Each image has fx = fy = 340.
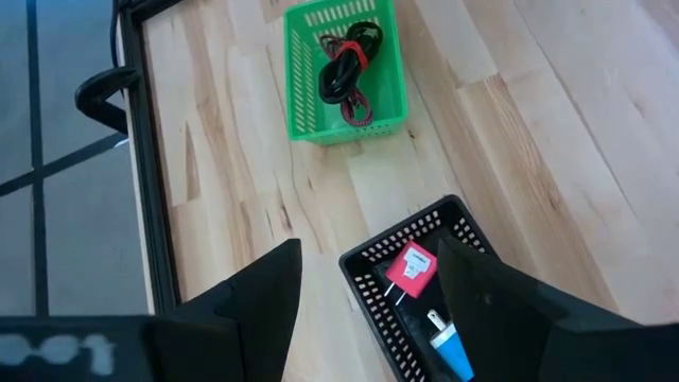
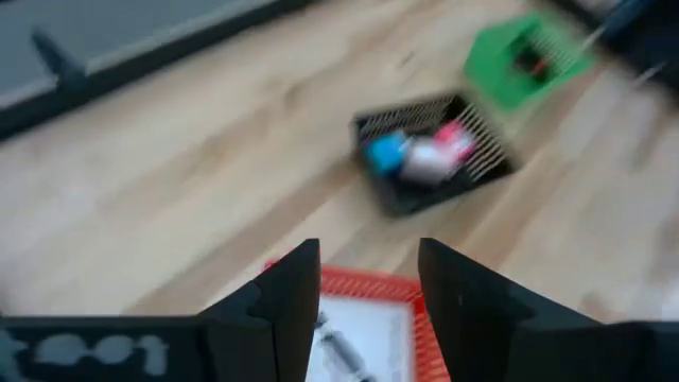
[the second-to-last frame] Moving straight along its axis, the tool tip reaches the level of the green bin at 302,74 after 0.298 m.
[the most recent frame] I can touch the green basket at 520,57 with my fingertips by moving 0.222 m right, 0.072 m up and 0.383 m forward.
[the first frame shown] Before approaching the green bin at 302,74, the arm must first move 0.053 m left and 0.051 m up.
